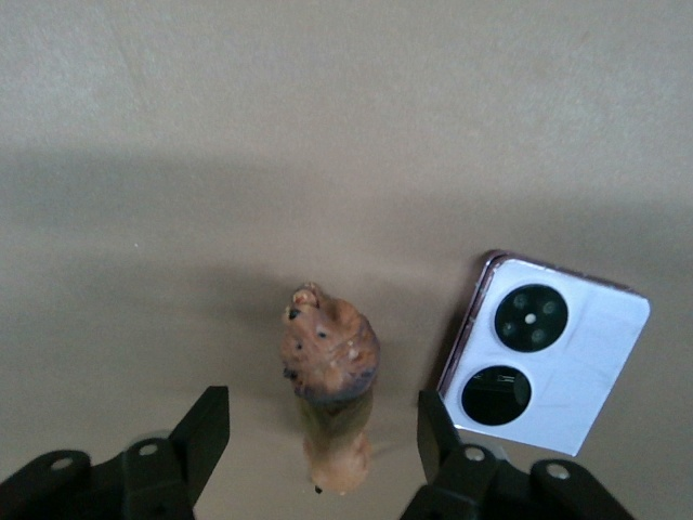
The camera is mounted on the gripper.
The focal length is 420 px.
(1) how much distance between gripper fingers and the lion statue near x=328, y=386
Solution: ~3.9 centimetres.
